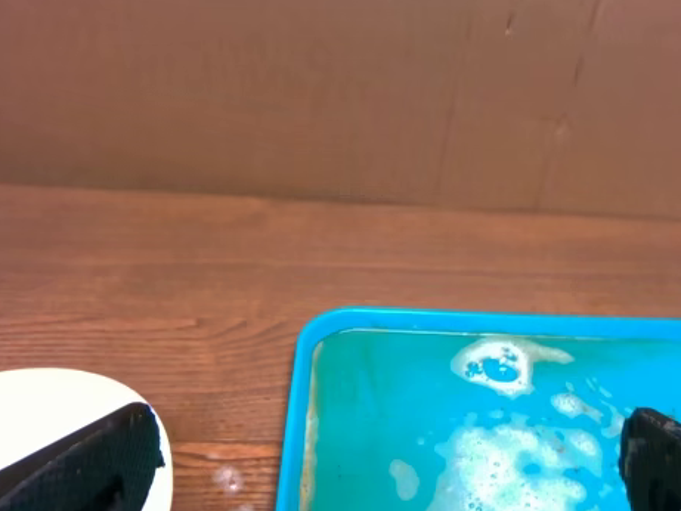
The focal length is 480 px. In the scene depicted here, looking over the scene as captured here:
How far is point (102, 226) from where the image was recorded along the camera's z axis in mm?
527

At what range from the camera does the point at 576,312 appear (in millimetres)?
433

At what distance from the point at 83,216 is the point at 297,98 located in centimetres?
26.6

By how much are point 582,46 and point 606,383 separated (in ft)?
1.284

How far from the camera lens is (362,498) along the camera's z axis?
260 mm

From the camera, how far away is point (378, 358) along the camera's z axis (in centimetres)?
35.8

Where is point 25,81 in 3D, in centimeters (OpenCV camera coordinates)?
(-34.1, -18.9, 55.9)

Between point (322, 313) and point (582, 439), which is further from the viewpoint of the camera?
point (322, 313)

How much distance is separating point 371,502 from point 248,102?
1.479 ft

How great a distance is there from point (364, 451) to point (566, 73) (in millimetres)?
489

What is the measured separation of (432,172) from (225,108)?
10.17 inches

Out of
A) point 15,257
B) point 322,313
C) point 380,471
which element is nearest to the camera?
point 380,471

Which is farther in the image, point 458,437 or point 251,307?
point 251,307

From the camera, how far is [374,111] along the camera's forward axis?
56.6 centimetres

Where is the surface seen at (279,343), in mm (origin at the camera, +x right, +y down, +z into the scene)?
(-46, 68, 377)

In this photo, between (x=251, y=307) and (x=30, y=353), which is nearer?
(x=30, y=353)

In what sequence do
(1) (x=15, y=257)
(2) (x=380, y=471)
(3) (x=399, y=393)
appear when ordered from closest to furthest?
(2) (x=380, y=471) < (3) (x=399, y=393) < (1) (x=15, y=257)

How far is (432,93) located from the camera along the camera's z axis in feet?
1.816

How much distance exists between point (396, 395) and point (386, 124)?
0.353m

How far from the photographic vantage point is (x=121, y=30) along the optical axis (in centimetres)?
52.7

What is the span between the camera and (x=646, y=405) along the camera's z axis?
0.326 metres

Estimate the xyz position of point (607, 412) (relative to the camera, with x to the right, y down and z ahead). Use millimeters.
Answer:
(189, 111, 319)

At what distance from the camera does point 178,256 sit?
0.484 meters
